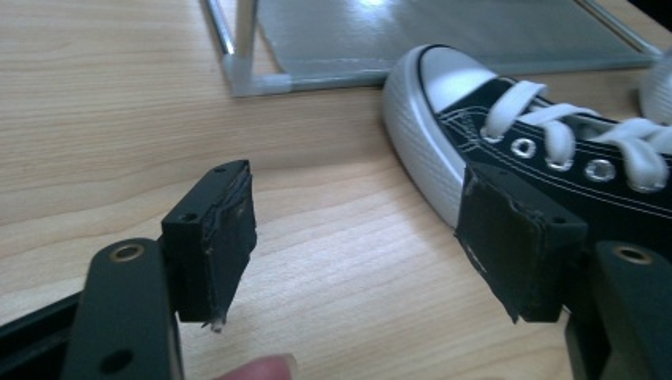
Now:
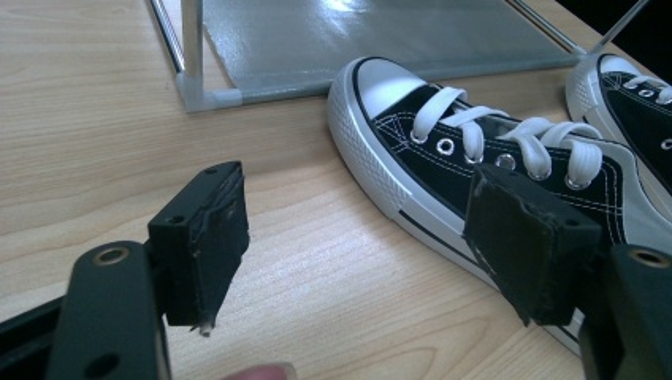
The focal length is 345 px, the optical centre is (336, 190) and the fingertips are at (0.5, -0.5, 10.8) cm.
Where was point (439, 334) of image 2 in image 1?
[509, 364]
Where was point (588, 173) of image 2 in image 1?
out of view
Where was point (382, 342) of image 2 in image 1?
[445, 369]
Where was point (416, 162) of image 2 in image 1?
[487, 163]
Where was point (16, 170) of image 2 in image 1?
[56, 148]
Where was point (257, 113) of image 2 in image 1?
[307, 101]
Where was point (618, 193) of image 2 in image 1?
out of view
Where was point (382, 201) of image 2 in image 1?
[443, 206]
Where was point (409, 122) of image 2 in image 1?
[481, 118]
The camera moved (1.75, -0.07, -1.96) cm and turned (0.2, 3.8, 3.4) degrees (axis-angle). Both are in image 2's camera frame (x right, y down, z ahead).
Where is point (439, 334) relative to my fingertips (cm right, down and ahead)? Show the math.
In image 1: (509, 364)
Lens distortion: small
Corrected for the turn = (509, 364) rotated by (-0.2, -3.8, -3.4) degrees = (491, 350)
Parallax in x = 491 − 439 = 52 px
Pixels from centre = 491 − 336 = 155 px
Depth = (focal length × move right − pixels from centre × move ahead) / parallax = (345 × 1.75 − 155 × (-1.96)) / 52 = (603.75 − (-303.8)) / 52 = 907.55 / 52 = 17.5 cm
Right of the camera = (x − centre x) × depth / focal length = (439 − 336) × 17.5 / 345 = 5.2 cm
Down from the camera = (y − centre y) × depth / focal length = (334 − 190) × 17.5 / 345 = 7.3 cm
From the fingertips = (right, down, depth) − fingertips = (5.2, 7.3, 17.5) − (0.5, -0.5, 10.8) = (4.7, 7.8, 6.7) cm
Between the fingers? no
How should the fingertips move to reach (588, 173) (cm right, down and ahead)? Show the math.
In image 1: out of view, so can't triangulate
Estimated depth ≈ 17.8 cm
Right of the camera ≈ 13.2 cm
Down from the camera ≈ -0.9 cm
From the fingertips = (right, down, depth) − fingertips = (13.2, -0.9, 17.8) − (0.5, -0.5, 10.8) = (12.7, -0.4, 7.0) cm
Between the fingers? no
